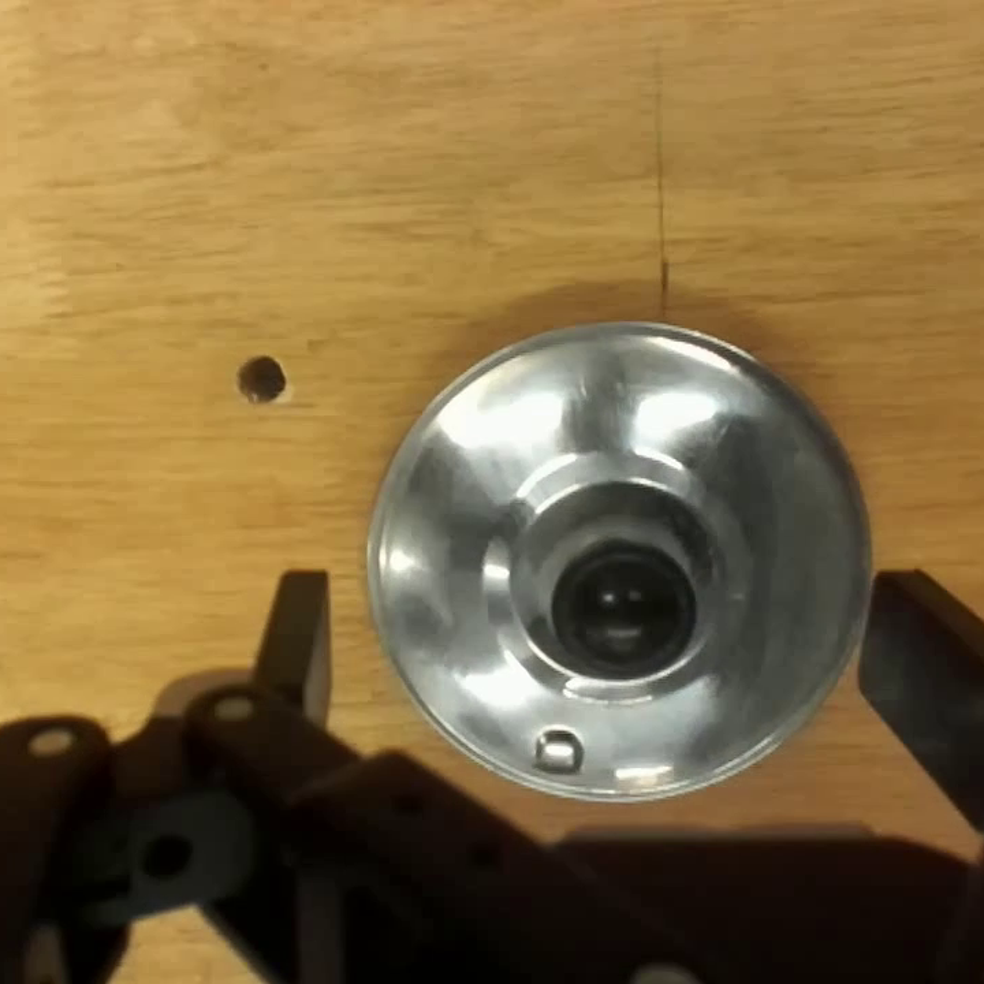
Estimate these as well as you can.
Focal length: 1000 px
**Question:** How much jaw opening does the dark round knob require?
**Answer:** 0.025 m

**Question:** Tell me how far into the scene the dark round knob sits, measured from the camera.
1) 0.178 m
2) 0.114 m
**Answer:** 1

